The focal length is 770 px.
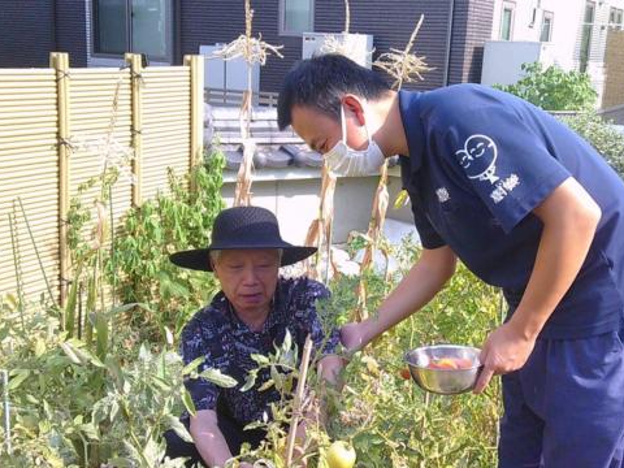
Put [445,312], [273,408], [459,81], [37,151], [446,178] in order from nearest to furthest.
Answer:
1. [273,408]
2. [446,178]
3. [445,312]
4. [37,151]
5. [459,81]

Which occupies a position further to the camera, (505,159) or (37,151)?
(37,151)

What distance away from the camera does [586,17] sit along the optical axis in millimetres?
14283

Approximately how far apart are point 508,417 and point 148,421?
1.07 meters

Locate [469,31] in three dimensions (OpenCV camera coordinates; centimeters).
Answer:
(194, -249, 955)

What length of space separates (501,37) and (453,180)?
31.6ft

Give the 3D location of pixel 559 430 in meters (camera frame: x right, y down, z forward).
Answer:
(0.55, 0.44, 1.74)

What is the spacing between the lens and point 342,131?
5.40 ft

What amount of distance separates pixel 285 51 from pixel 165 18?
2301 mm

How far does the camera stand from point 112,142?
219 cm

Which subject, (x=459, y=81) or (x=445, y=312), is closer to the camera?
(x=445, y=312)

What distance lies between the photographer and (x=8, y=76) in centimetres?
382

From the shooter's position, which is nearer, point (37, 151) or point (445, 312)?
point (445, 312)

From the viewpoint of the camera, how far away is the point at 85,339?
2009 mm

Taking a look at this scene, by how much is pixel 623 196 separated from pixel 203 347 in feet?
3.81

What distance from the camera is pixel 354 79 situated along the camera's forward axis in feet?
5.36

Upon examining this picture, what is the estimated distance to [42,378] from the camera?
1.51 metres

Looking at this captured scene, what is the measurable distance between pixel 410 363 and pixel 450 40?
27.8 feet

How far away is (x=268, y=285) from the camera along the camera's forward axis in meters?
2.18

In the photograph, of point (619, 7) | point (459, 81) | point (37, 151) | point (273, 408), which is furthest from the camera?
point (619, 7)

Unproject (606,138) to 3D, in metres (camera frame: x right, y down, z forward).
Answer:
(2.01, -0.65, 5.33)

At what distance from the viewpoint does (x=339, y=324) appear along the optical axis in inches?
101

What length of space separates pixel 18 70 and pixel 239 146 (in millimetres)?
1765
